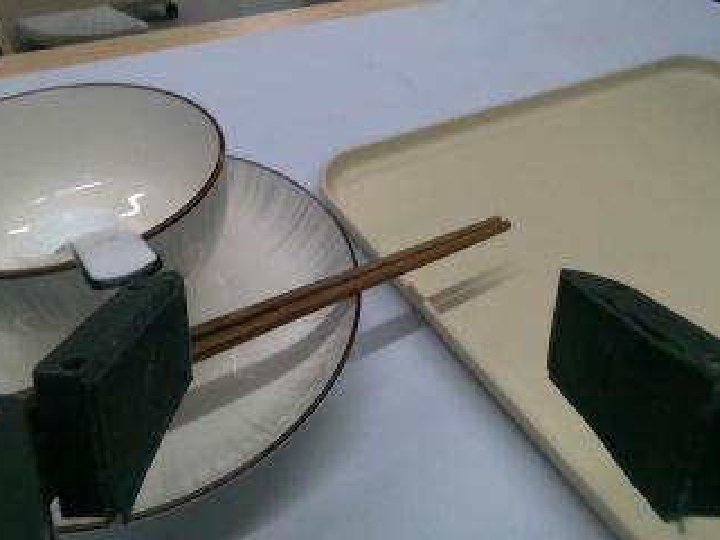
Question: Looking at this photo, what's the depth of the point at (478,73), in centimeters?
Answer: 40.2

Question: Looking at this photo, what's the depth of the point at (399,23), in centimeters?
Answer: 46.5

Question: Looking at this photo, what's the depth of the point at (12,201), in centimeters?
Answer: 18.6

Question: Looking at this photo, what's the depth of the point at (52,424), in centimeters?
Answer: 6.1

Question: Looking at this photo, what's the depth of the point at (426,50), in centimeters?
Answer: 42.5

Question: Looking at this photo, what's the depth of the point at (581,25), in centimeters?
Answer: 49.7

